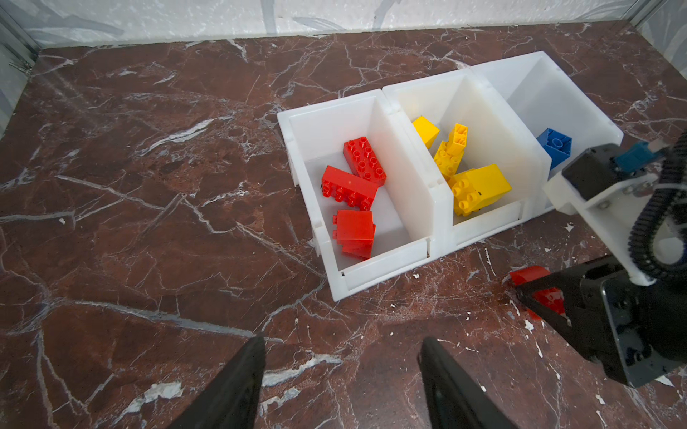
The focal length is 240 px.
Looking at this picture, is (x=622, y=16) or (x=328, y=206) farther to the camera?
(x=622, y=16)

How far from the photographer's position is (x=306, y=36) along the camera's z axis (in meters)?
0.43

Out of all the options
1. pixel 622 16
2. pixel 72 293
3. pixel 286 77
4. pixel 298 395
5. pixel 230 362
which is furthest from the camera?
pixel 622 16

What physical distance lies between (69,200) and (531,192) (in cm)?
52.3

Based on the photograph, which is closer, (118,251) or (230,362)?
(230,362)

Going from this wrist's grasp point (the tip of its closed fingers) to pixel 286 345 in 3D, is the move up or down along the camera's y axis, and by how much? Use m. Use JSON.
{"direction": "down", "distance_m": 0.071}

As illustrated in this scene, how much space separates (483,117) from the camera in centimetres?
28.8

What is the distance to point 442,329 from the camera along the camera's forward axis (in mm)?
253

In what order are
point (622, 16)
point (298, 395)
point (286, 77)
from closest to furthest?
point (298, 395), point (286, 77), point (622, 16)

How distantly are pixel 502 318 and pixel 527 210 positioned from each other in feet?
0.38

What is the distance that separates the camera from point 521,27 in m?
0.48

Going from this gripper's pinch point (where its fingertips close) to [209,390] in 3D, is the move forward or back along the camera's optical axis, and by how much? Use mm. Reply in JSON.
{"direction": "back", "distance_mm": 27}

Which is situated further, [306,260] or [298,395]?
[306,260]

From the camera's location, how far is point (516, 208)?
0.27 m

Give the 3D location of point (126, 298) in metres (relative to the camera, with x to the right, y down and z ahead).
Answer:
(-0.220, 0.081, 0.245)

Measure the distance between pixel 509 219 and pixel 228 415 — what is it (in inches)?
11.77

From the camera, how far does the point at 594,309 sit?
16.8 cm

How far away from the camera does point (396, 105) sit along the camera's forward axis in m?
0.27

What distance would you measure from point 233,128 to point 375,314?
29.3cm

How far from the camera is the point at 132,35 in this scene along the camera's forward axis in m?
0.41

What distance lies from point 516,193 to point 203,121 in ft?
1.34

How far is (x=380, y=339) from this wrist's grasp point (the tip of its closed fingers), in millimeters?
171

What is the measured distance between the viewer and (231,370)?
0.245 ft

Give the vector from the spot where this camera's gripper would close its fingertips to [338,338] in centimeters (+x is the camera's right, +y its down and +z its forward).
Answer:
(-0.4, 6.7, 15.0)

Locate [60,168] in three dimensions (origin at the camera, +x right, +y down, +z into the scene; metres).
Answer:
(-0.347, -0.051, 0.296)

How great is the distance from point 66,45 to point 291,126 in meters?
0.47

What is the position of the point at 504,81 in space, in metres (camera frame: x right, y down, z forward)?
(0.225, -0.170, 0.335)
